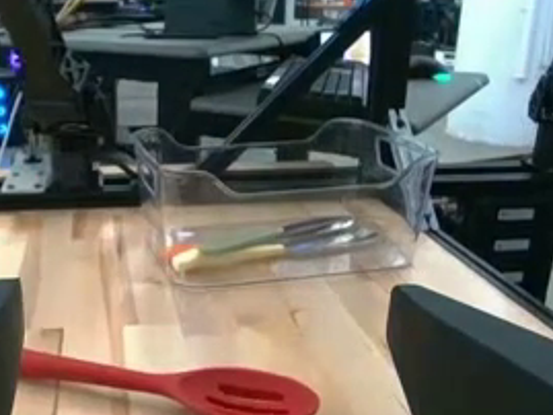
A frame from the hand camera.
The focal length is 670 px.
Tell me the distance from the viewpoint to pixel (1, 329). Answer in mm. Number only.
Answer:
88
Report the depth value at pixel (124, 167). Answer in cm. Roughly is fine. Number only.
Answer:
79
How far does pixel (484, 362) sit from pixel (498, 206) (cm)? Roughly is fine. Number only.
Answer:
83
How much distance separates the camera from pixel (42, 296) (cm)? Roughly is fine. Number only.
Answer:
51
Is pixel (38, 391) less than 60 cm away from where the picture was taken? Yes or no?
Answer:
Yes.
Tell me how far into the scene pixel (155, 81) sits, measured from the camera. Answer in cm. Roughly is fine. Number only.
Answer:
96
